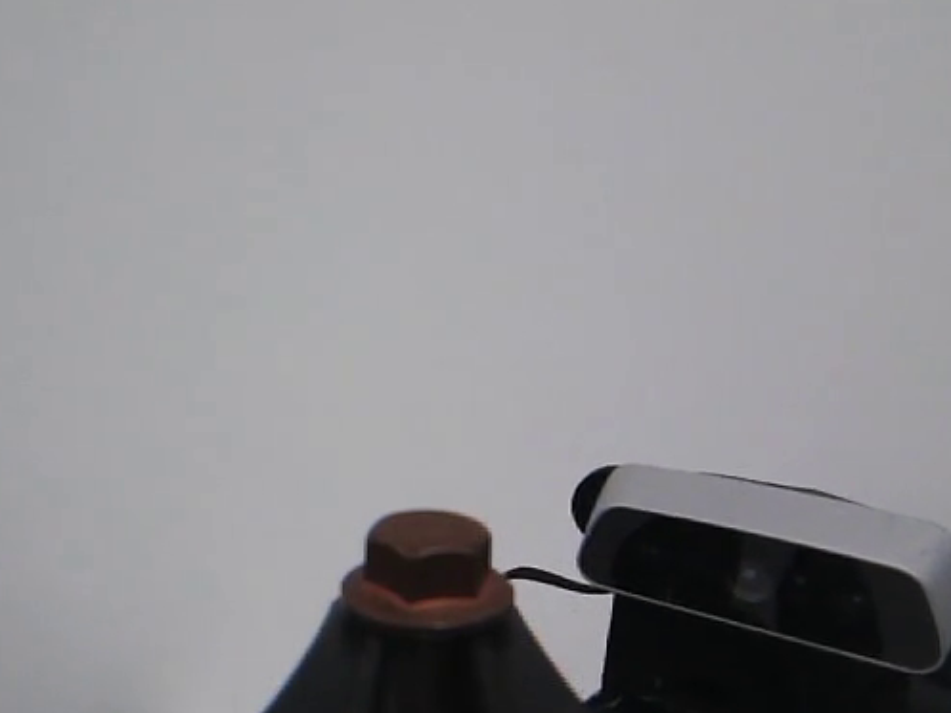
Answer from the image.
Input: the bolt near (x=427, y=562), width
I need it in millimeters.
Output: About 15 mm across.
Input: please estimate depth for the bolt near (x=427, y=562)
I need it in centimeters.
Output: Approximately 10.6 cm.
